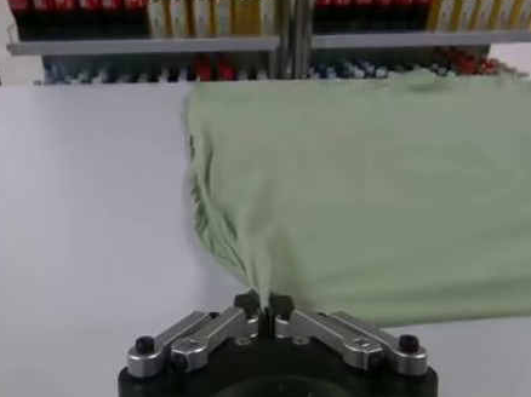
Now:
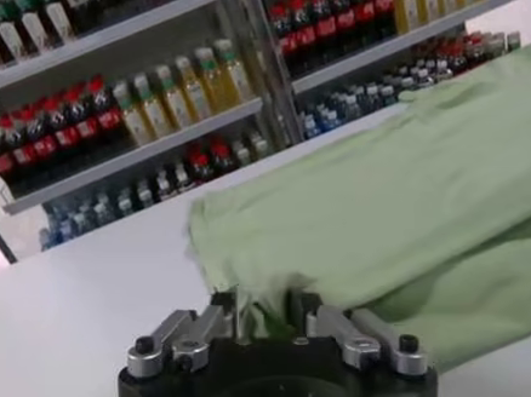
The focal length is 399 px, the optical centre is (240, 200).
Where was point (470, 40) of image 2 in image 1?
[485, 64]
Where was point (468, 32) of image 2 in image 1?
[488, 56]
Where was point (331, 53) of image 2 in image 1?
[359, 23]
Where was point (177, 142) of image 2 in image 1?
[189, 48]
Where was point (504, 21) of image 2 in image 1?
[521, 59]
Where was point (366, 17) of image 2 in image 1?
[403, 2]
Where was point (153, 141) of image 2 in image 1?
[167, 38]
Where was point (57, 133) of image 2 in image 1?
out of view
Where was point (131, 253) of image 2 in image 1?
[120, 108]
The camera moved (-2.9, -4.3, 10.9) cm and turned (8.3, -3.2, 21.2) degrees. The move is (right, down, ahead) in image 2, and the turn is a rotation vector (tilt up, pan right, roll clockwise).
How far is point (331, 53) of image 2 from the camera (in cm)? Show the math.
In image 1: (359, 23)
Lens distortion: small
With the camera's turn undone = (359, 23) rotated by (-8.3, 3.2, -21.2) degrees = (316, 53)
Disparity in x = 316 - 331 = -15 px
Pixels from centre = 316 - 240 = 76 px
Depth = (focal length · move right - pixels from centre · move ahead) / disparity = (399 · (-2.9) - 76 · 10.9) / (-15) = (-1157.1 - 828.4) / (-15) = -1985.5 / (-15) = 132.4 cm
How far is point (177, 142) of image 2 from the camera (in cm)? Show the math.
In image 1: (189, 48)
Lens distortion: small
With the camera's turn undone = (189, 48) rotated by (-8.3, 3.2, -21.2) degrees = (174, 134)
Disparity in y = 134 - 142 = -8 px, too small to triangulate
Depth by eye ≈ 128.7 cm
